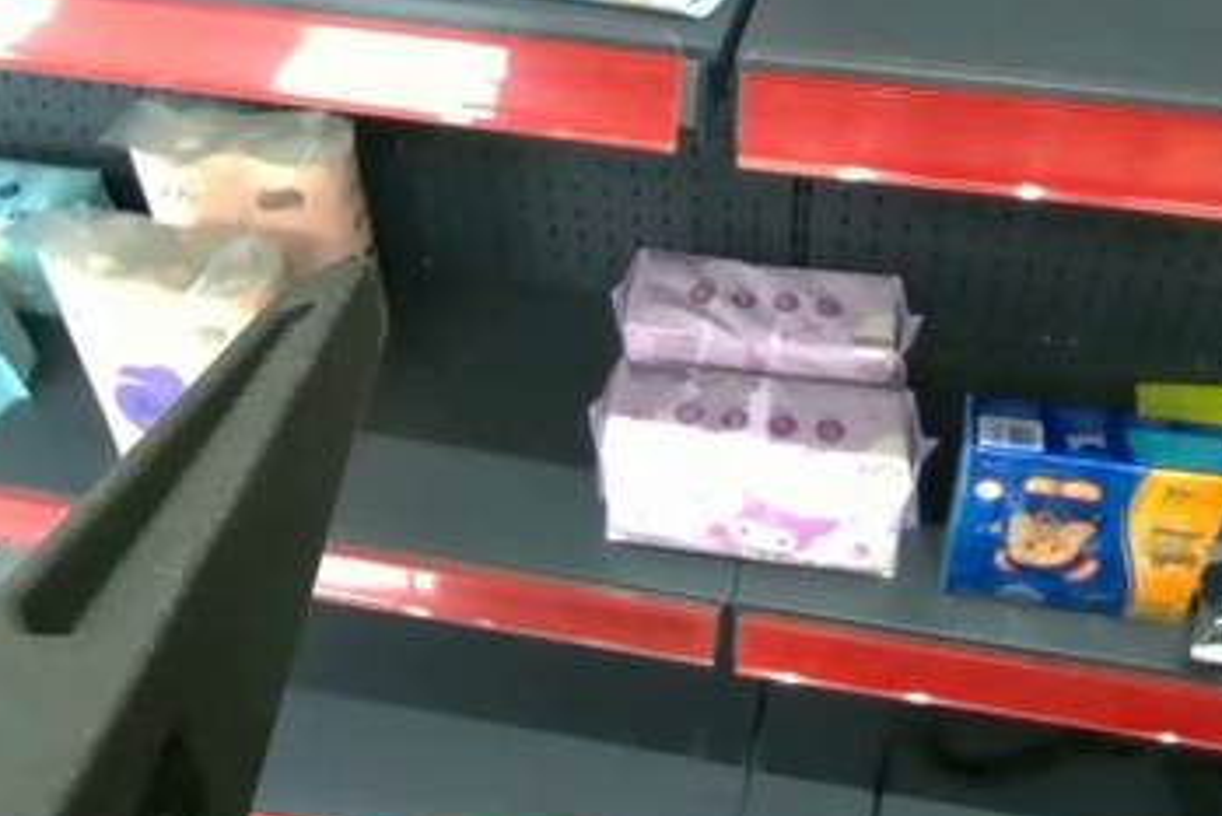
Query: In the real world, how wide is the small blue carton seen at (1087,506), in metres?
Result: 0.16
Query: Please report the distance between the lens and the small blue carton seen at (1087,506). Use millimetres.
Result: 692
